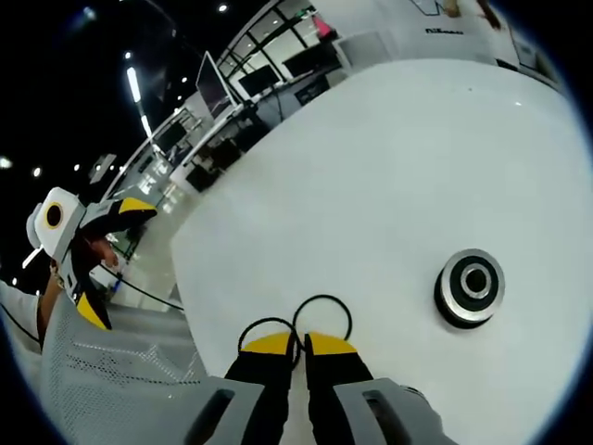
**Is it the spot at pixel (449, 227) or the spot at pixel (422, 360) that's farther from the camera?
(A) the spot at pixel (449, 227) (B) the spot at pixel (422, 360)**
(A) the spot at pixel (449, 227)

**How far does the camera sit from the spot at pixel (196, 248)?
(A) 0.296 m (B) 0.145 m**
(A) 0.296 m

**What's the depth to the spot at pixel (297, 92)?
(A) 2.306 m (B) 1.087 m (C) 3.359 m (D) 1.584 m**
(D) 1.584 m

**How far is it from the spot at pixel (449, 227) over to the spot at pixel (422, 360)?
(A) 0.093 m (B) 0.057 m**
(A) 0.093 m

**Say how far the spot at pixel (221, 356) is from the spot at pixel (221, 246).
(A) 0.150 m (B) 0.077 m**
(A) 0.150 m

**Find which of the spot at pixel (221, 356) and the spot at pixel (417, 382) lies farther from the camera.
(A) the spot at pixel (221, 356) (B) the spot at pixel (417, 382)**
(A) the spot at pixel (221, 356)

